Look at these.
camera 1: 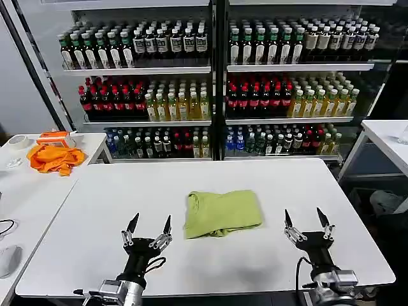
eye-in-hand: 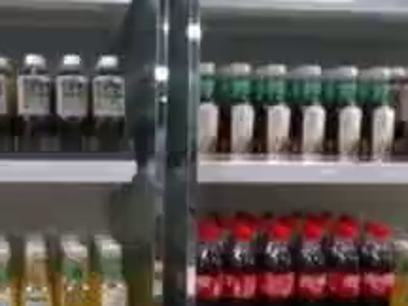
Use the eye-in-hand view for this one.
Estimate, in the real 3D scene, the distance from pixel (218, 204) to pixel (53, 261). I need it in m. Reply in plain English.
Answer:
Roughly 0.47 metres in a straight line.
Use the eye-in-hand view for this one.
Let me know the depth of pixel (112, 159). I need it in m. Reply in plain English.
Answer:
Looks like 1.17 metres.
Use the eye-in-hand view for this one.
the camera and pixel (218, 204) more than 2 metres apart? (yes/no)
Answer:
no
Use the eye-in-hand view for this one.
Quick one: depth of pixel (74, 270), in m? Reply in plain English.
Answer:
That's 1.15 metres.
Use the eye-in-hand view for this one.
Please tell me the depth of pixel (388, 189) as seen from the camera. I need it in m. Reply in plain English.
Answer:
Looks like 1.67 metres.
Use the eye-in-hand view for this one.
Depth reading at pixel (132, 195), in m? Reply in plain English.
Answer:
That's 1.21 metres.
